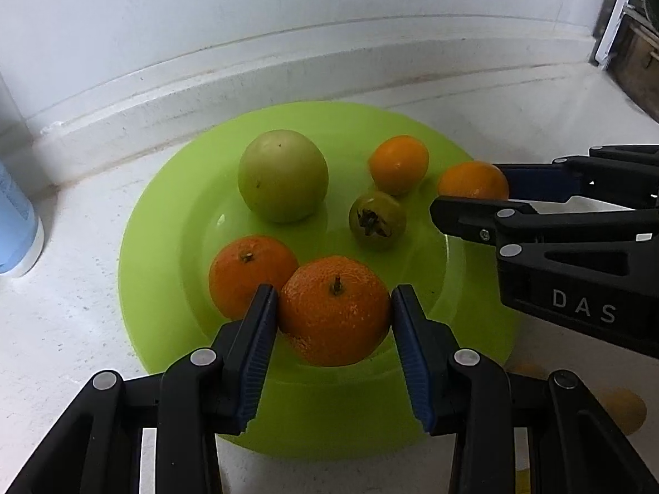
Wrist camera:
estimated width of the green tomato @ 376,218 - 3 cm
the yellow-green fruit @ 283,171 breadth - 5 cm
the tangerine @ 253,261 depth from viewpoint - 14 cm
real distance the yellow-green fruit @ 283,171 to the plate @ 355,409 - 12 cm
estimated depth of the yellow-green fruit @ 283,171 - 17 cm
